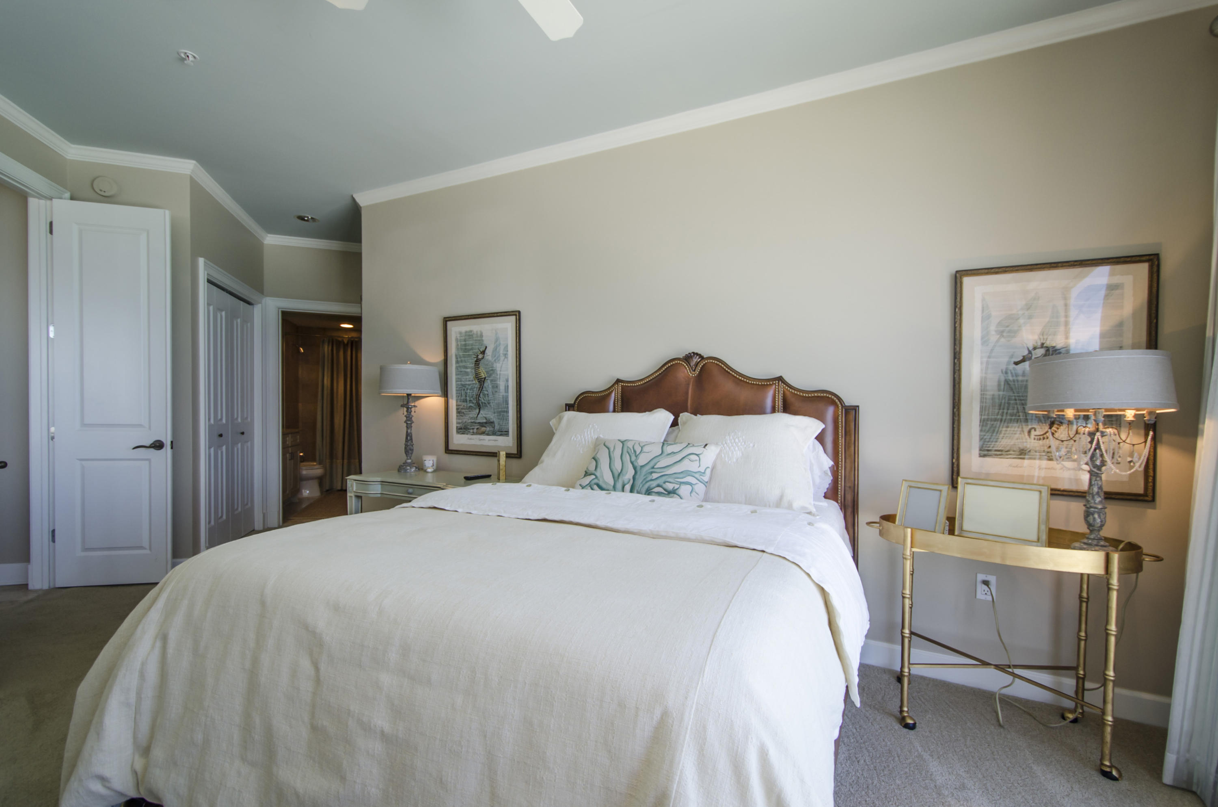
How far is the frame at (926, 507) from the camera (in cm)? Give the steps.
Edge pixels: (899, 503), (946, 509)
Actual size ≈ 18.9 cm
Apparent size = sqrt((946 - 899)^2 + (509 - 503)^2) = 47 px
Focal length ≈ 510 px
Distance from the camera = focal length * actual size / apparent size = 510 * 18.9 / 47 = 205.1 cm
